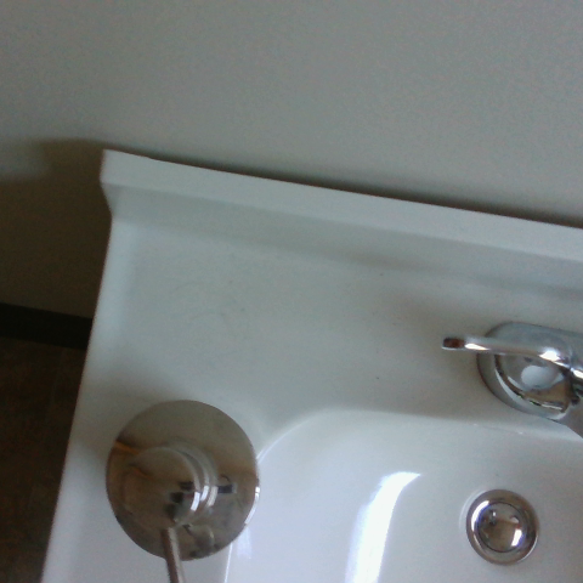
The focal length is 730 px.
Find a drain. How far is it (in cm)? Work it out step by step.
Position in the image: (501, 519)
Opposite edges: (467, 527), (537, 527)
Size in the image = 537 - 467 = 70 px
Real size ≈ 4.9 cm
Depth = focal length × real size / size in the image = 730 × 4.9 / 70 = 51.1 cm
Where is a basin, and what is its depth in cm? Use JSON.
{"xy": [287, 306], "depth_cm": 49.2}
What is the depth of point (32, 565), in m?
1.329
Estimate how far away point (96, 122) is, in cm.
42.4
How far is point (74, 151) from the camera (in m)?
0.474
